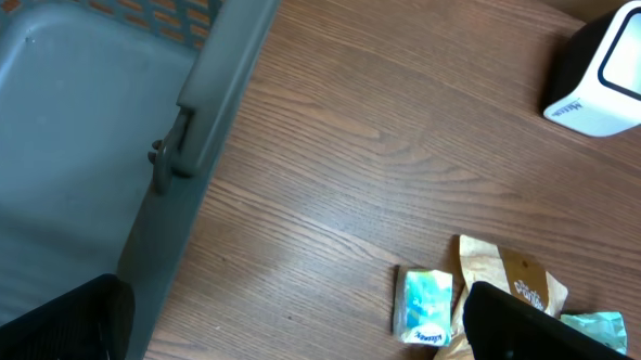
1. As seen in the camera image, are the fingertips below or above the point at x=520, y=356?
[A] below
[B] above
B
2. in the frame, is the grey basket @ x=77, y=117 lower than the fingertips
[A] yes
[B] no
B
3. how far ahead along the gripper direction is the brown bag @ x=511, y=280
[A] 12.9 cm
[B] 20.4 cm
B
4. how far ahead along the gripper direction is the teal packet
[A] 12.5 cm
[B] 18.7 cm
B
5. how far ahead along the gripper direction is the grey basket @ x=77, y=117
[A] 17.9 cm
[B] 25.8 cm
B
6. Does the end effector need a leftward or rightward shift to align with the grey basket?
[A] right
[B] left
B
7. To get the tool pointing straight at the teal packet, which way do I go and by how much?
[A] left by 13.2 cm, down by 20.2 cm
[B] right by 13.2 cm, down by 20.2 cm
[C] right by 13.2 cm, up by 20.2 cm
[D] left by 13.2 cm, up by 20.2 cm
B
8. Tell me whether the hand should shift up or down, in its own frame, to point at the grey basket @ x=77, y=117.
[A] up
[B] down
B
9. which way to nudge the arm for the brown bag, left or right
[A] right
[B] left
A
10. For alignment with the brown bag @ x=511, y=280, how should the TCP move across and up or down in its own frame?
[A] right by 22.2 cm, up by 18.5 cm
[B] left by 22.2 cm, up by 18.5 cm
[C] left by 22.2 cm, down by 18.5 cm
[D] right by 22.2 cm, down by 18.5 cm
D
